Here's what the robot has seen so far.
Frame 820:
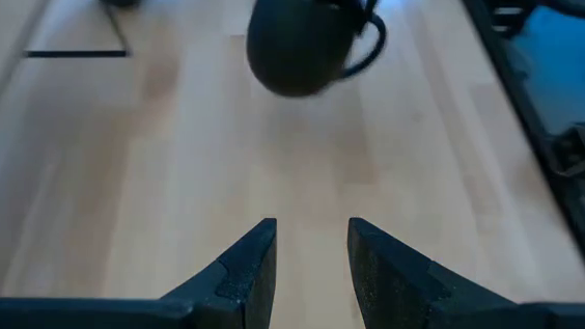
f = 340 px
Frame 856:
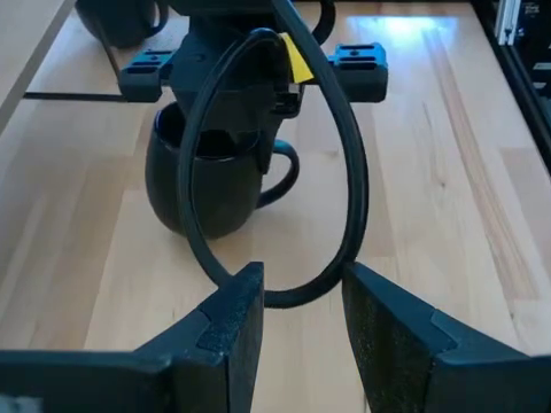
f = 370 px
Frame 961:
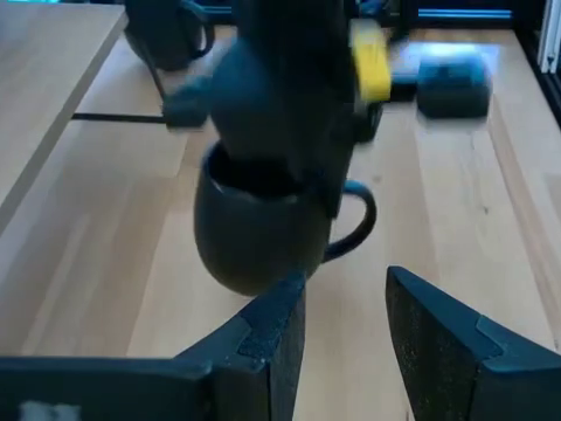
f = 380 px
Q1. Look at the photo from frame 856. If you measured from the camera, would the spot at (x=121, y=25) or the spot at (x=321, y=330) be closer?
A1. The spot at (x=321, y=330) is closer.

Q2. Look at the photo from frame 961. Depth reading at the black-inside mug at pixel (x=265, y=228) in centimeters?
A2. Approximately 24.2 centimeters.

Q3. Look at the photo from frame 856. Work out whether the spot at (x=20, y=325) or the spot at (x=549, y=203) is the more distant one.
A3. The spot at (x=549, y=203) is the more distant one.

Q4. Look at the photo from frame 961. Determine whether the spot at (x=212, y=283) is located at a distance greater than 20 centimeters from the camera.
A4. yes

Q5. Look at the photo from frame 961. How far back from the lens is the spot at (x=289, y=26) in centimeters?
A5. Around 16.9 centimeters.

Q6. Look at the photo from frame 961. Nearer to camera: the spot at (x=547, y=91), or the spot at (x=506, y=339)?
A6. The spot at (x=506, y=339) is closer.

